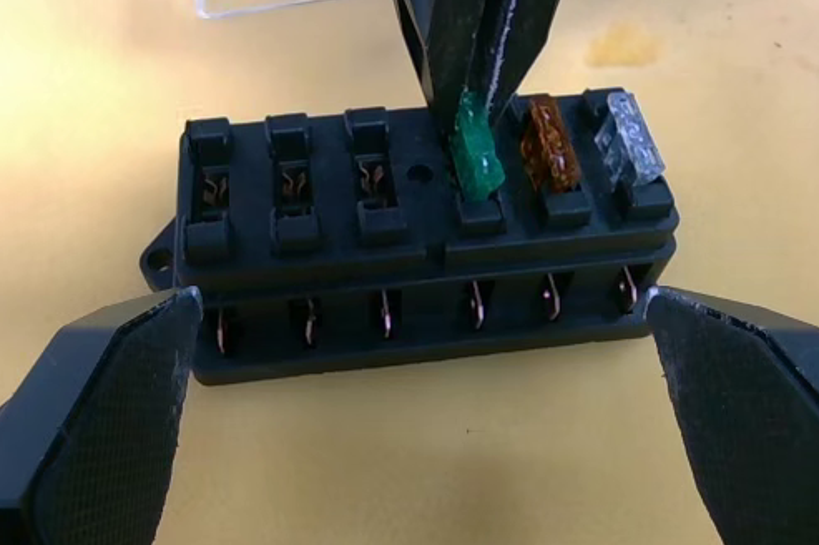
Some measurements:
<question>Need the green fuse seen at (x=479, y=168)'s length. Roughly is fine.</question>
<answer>2 cm</answer>
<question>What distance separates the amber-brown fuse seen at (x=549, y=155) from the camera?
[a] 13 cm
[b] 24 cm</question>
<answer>[a] 13 cm</answer>
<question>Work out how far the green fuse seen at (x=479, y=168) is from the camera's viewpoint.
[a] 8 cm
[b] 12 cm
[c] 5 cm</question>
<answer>[b] 12 cm</answer>
